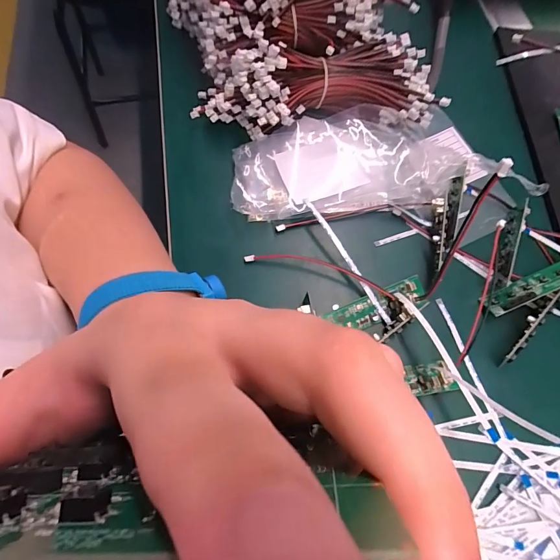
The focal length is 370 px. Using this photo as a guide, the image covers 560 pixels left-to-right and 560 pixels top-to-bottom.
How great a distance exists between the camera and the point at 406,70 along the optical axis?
306mm

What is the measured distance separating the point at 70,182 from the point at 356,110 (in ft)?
0.745

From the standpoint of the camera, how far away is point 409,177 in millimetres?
301

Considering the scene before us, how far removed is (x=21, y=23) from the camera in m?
0.984

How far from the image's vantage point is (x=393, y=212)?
0.311m

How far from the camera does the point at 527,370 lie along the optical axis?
27.1 cm

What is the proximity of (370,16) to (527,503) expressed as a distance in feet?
1.264

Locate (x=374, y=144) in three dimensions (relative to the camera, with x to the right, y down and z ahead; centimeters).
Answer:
(7.9, -11.3, 31.2)

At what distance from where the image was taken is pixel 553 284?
0.268 metres

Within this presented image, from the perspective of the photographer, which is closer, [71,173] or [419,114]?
[71,173]

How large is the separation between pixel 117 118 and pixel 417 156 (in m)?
1.066

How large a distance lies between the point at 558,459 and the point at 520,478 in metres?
0.031

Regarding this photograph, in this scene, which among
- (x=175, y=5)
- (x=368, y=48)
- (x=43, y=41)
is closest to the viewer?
(x=368, y=48)

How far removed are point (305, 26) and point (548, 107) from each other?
0.236m

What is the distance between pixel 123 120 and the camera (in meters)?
1.117

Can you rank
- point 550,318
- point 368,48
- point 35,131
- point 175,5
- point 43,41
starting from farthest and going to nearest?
point 43,41 > point 175,5 > point 368,48 > point 550,318 > point 35,131

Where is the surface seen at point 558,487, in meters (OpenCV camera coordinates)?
(0.179, 0.134, 0.242)

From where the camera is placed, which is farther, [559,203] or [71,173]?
[559,203]

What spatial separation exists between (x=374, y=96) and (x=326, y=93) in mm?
40

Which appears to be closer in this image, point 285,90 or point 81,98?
point 285,90

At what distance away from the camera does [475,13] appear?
0.392m

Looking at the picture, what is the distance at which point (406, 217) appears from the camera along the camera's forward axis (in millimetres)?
307

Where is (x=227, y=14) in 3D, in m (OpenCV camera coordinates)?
(-0.043, -0.215, 0.304)
